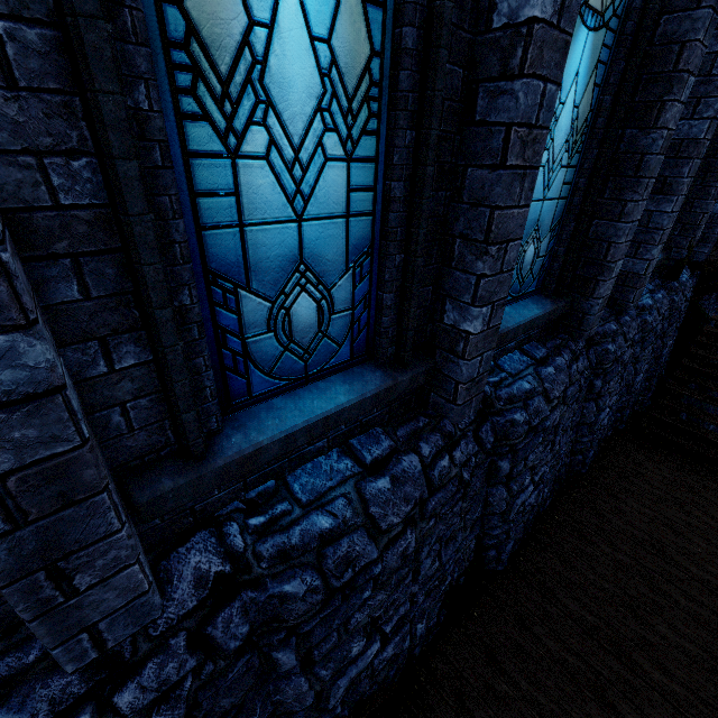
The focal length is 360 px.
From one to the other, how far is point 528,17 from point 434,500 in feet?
11.7

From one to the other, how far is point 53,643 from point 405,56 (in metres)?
3.40

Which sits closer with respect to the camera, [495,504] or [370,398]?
[370,398]

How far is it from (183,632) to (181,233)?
228cm

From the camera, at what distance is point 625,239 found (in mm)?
4535

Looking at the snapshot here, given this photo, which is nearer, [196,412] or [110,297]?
[110,297]

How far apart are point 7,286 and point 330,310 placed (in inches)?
66.6

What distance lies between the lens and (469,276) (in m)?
2.82

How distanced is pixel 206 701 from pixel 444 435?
2674mm

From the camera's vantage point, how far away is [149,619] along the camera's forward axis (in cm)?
189

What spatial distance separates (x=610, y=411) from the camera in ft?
23.8

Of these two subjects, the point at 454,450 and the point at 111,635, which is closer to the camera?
the point at 111,635

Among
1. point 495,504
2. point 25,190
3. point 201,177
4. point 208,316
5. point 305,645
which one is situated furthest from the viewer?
point 495,504

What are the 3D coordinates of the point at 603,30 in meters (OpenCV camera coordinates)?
(2.24, -3.01, 3.29)

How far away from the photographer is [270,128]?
1.79 metres

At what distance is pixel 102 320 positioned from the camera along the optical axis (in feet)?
5.20

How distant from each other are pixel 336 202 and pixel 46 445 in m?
1.84

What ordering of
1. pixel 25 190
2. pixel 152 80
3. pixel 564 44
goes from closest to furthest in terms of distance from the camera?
1. pixel 25 190
2. pixel 152 80
3. pixel 564 44

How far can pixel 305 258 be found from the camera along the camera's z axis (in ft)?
7.26

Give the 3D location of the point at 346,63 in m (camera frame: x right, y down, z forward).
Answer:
(-0.07, -1.56, 1.90)

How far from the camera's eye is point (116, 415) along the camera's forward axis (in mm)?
1785

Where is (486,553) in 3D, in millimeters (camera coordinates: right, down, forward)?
(1762, 2694, 4969)

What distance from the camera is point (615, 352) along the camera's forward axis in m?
5.96
